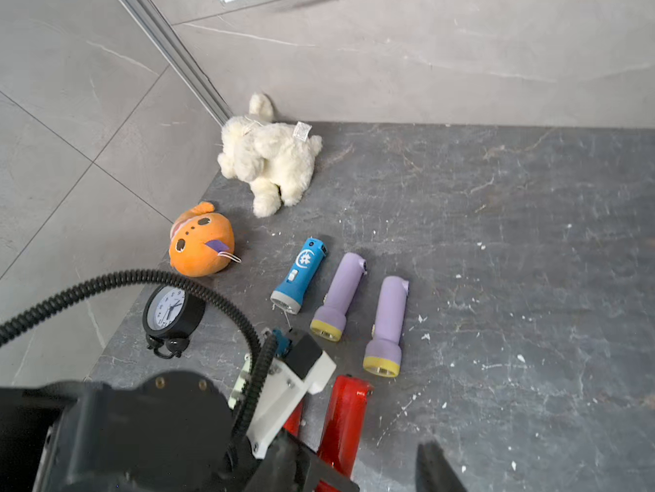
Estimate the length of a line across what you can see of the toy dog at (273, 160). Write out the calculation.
Actual size ≈ 20.9 cm
Edge pixels: (230, 118), (305, 192)
Size in the image = sqrt((305 - 230)^2 + (192 - 118)^2) = 105 px
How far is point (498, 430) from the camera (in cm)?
35.9
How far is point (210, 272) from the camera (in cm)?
59.3
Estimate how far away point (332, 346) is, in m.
0.476
